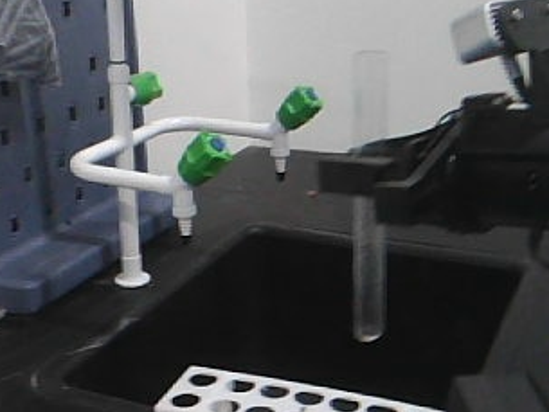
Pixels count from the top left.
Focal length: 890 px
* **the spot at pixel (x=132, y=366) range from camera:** 40.1 in
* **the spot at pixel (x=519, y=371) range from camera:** 35.8 in
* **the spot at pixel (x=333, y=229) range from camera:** 51.6 in
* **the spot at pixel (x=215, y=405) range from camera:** 26.3 in
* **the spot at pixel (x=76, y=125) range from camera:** 46.7 in
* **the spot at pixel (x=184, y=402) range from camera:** 27.0 in
